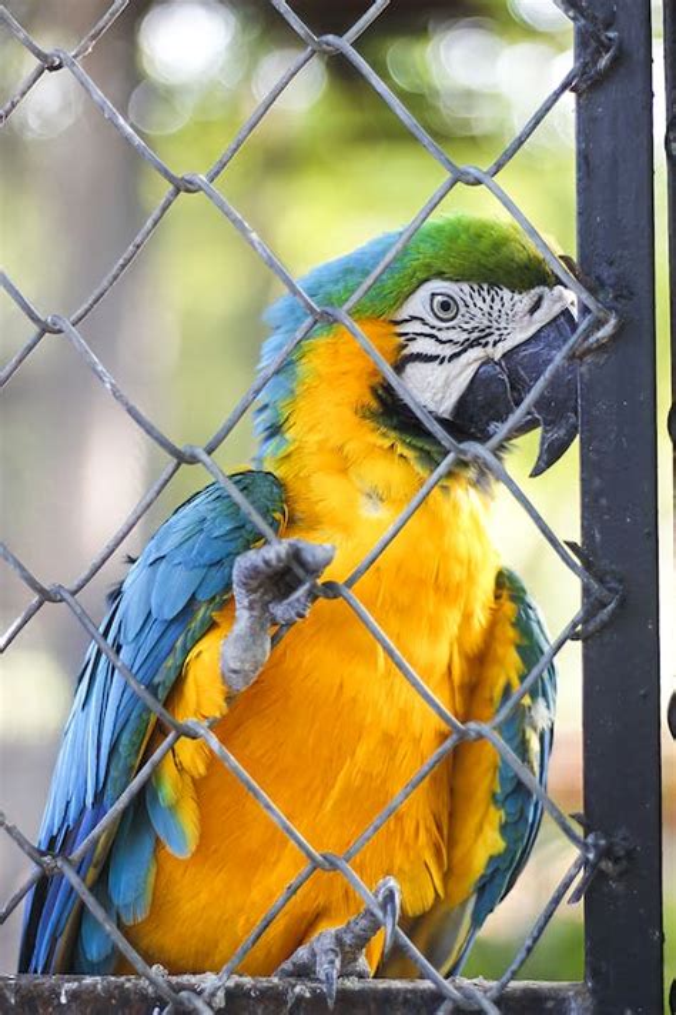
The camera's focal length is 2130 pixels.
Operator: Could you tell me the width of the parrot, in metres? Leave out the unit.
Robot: 0.201
